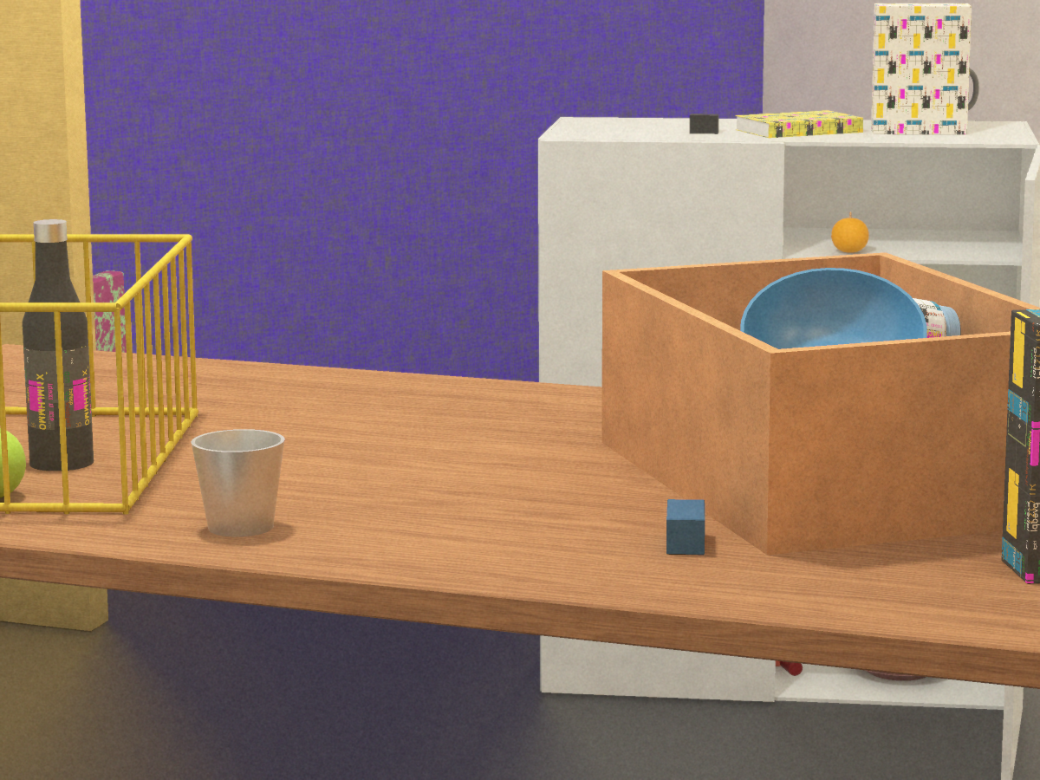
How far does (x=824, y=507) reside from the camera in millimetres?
2027

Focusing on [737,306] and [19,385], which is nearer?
[737,306]

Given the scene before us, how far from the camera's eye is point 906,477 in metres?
2.044

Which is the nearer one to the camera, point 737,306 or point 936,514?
point 936,514

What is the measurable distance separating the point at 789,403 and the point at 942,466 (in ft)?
0.511

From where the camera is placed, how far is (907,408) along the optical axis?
2.031 m

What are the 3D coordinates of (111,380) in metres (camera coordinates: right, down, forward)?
(-0.445, -0.011, 2.674)

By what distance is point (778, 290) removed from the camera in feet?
7.023

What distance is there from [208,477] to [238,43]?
12.652 ft

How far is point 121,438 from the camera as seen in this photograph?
2.135m

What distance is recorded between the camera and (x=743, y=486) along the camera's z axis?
6.749 feet

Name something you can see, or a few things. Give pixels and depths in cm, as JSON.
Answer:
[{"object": "cup", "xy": [238, 479], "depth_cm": 206.1}]

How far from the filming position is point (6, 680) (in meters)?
4.318

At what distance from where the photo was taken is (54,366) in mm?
2274

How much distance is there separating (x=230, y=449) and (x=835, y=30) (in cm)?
470.3

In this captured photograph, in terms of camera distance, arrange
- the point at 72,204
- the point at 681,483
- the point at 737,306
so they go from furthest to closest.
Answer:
the point at 72,204, the point at 737,306, the point at 681,483

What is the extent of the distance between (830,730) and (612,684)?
15.45 inches

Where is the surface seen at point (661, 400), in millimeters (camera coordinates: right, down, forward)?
(129, 10, 2225)
